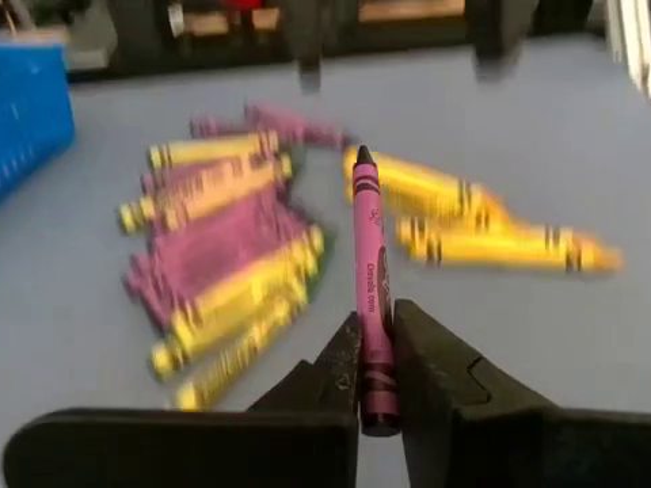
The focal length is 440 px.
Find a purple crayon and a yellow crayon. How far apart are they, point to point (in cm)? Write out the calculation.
Purple crayon: pixel (381, 418), depth: about 8.2 cm
Yellow crayon: pixel (170, 155), depth: about 26.4 cm
Offset across the image: about 13.4 cm
Depth offset = 26.4 - 8.2 = 18.2 cm
Total distance = sqrt(offset across the image^2 + depth offset^2) = sqrt(13.4^2 + 18.2^2) = 22.6 cm
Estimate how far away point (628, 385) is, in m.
0.154
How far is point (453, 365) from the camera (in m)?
0.071
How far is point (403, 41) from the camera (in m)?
0.371
